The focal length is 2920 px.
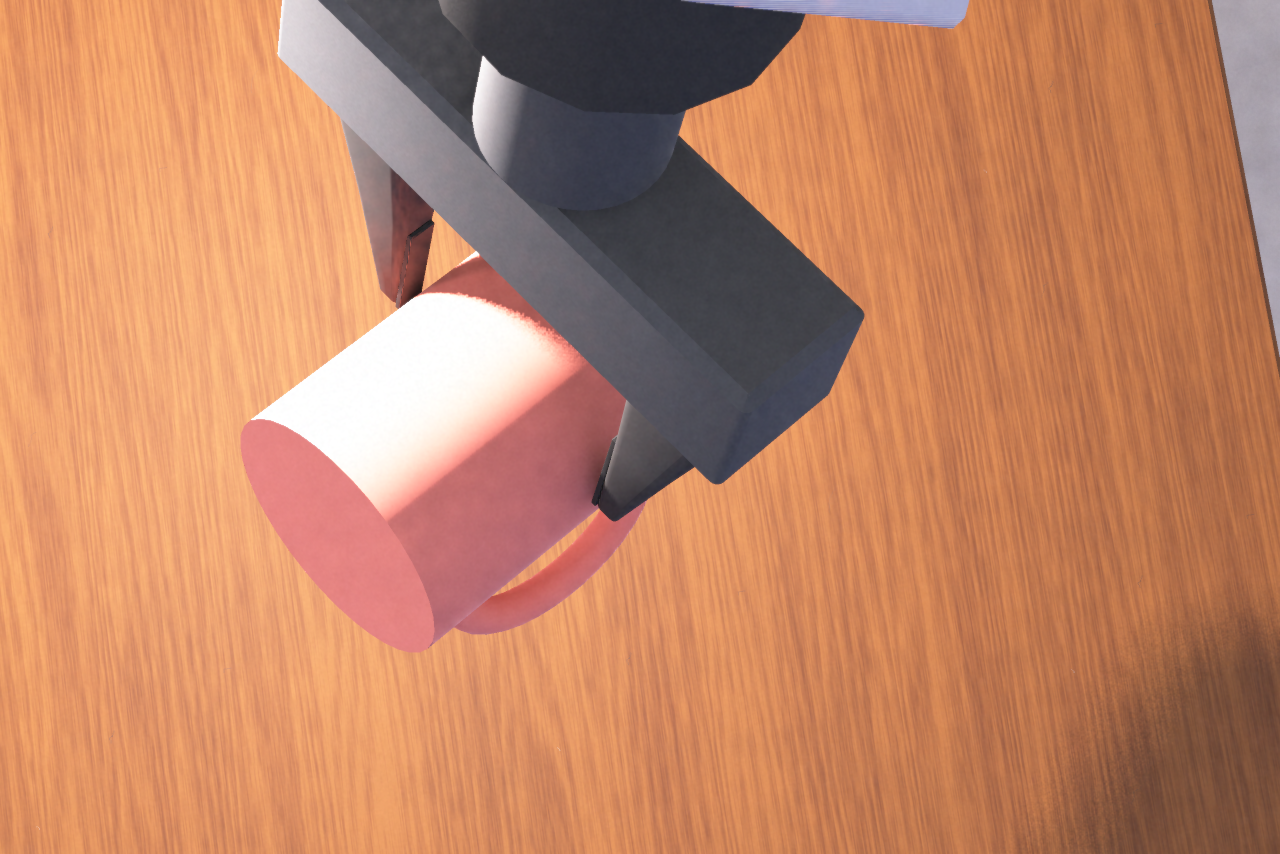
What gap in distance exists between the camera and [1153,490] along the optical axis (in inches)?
39.53

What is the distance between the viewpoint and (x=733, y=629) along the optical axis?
99.5cm

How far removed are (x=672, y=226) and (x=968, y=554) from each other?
15.95 inches

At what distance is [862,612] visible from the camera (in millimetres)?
996

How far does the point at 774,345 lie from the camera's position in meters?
0.609

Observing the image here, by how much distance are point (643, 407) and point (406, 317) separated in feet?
0.338

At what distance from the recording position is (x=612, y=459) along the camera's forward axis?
2.279 feet

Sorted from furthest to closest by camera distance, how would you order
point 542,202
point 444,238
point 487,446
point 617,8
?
point 444,238 > point 487,446 > point 542,202 > point 617,8

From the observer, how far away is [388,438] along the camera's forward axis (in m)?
0.689

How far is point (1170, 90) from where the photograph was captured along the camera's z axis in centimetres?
102.7

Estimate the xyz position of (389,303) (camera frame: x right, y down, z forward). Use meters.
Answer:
(-0.087, -0.043, 1.013)

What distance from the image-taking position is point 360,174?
69.9cm

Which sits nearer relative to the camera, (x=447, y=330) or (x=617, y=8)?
(x=617, y=8)

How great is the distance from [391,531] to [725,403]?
11.2 cm

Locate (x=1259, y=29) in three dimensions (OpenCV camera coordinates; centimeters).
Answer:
(37.2, -23.8, 175.2)

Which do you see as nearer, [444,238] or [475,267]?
[475,267]

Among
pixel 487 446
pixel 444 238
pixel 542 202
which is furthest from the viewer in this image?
pixel 444 238

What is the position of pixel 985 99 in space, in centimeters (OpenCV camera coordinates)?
(12.1, -11.5, 102.6)

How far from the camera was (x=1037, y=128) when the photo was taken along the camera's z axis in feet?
3.362

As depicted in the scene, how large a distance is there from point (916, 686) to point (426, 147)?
410 mm

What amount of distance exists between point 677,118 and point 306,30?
97 millimetres

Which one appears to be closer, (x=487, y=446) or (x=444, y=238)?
(x=487, y=446)

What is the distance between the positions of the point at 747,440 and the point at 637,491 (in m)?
0.078
